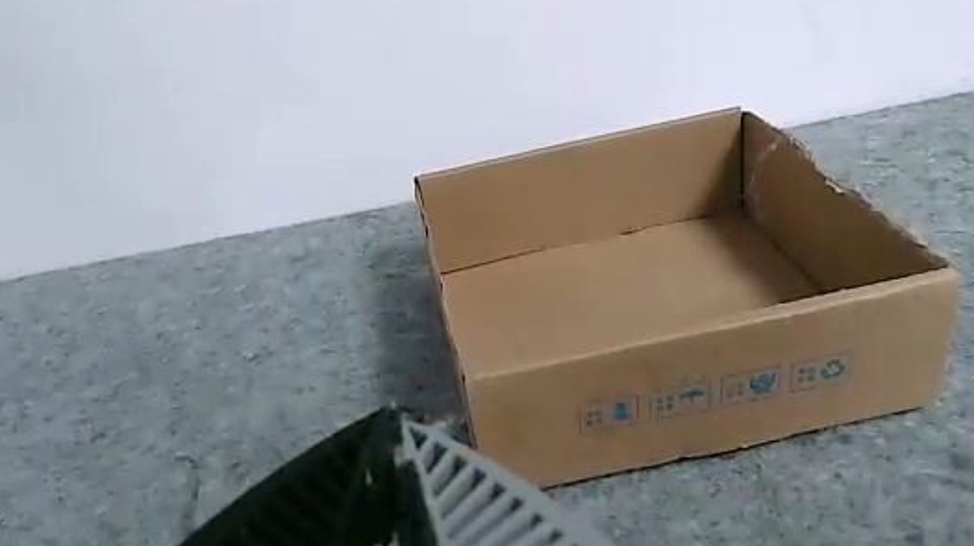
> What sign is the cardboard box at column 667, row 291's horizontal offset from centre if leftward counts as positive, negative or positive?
Negative
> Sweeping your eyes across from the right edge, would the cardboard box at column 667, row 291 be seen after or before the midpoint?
Before
